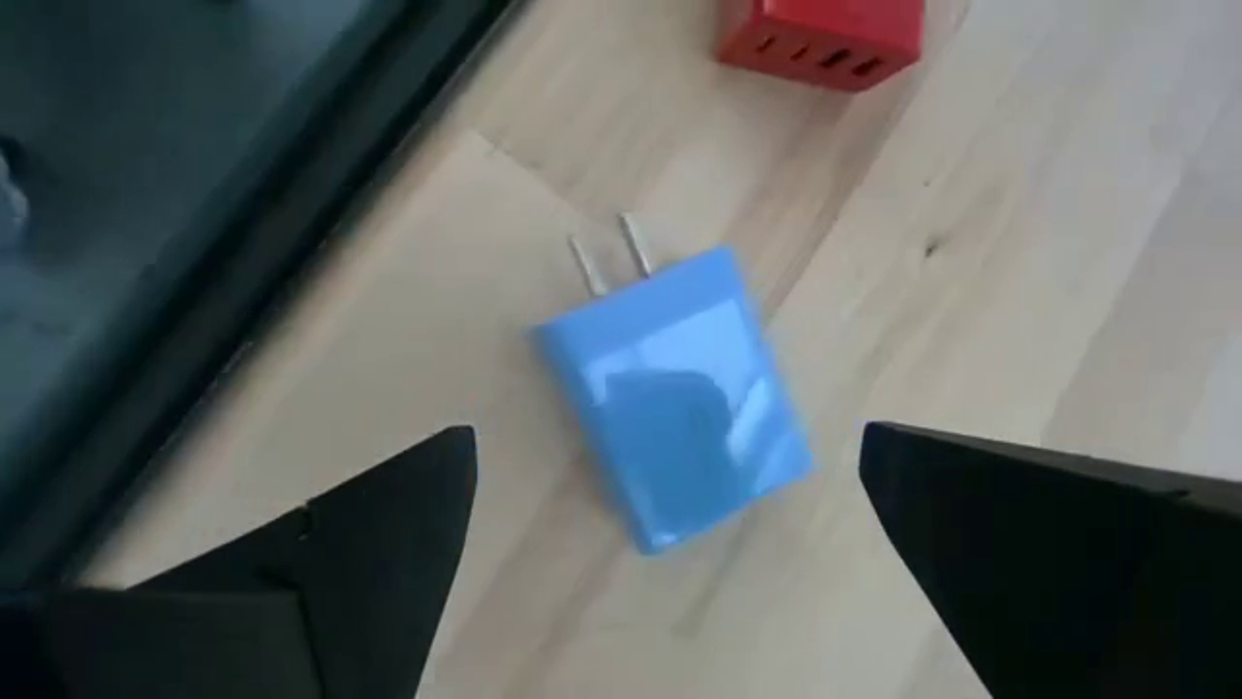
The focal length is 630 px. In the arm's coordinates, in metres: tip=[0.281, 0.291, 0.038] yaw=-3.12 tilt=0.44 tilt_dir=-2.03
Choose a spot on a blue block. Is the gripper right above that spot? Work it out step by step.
Blue block: at (656, 352)
Going straight down, the gripper lands at: (637, 436)
Error right in the picture ≈ 0.003 m
Error up in the picture ≈ 0.018 m
Picture right, in the arm's axes = (cos(yaw), sin(yaw)) = (cos(-3.12), sin(-3.12)) = (-1.000, -0.022)
Picture up, in the arm's axes = (-sin(yaw), cos(yaw)) = (0.022, -1.000)
Move = error right * picture right + error up * picture up = 0.003 * (-1.000, -0.022) + 0.018 * (0.022, -1.000) = (-0.003, -0.018) m
New position = tip + move = (0.281, 0.291) + (-0.003, -0.018) = (0.278, 0.273) m
Length of the move = sqrt((-0.003)^2 + (-0.018)^2) = 0.018 m
Lined up (within 0.02 m)? 0.018 < 0.02, so yes
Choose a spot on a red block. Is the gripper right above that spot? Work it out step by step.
Red block: at (839, 45)
Going straight down, the gripper lands at: (637, 436)
Error right in the picture ≈ 0.050 m
Error up in the picture ≈ 0.094 m
Picture right, in the arm's axes = (cos(yaw), sin(yaw)) = (cos(-3.12), sin(-3.12)) = (-1.000, -0.022)
Picture up, in the arm's axes = (-sin(yaw), cos(yaw)) = (0.022, -1.000)
Move = error right * picture right + error up * picture up = 0.050 * (-1.000, -0.022) + 0.094 * (0.022, -1.000) = (-0.048, -0.095) m
New position = tip + move = (0.281, 0.291) + (-0.048, -0.095) = (0.233, 0.196) m
Length of the move = sqrt((-0.048)^2 + (-0.095)^2) = 0.106 m
Lined up (within 0.02 m)? 0.106 >= 0.02, so no
